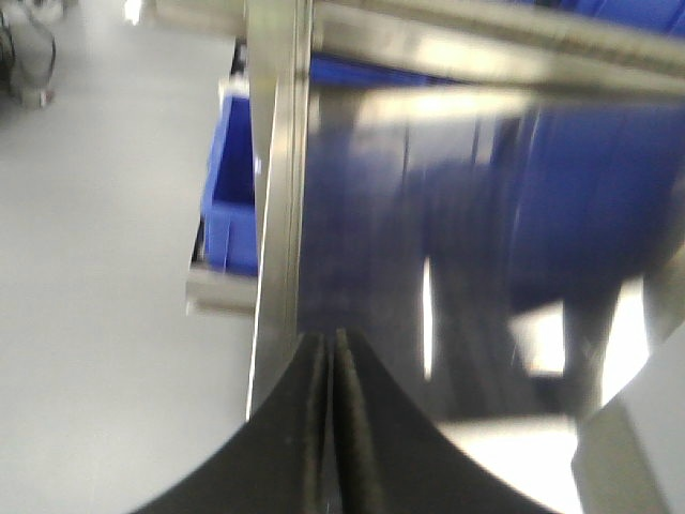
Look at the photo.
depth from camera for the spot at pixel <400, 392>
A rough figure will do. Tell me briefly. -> Around 9 centimeters.
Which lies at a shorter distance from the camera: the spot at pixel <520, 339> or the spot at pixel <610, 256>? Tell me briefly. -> The spot at pixel <520, 339> is closer.
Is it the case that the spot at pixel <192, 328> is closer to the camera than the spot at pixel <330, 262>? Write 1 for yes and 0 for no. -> 0
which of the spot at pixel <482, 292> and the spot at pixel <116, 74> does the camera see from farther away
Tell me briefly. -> The spot at pixel <116, 74>, I'd say.
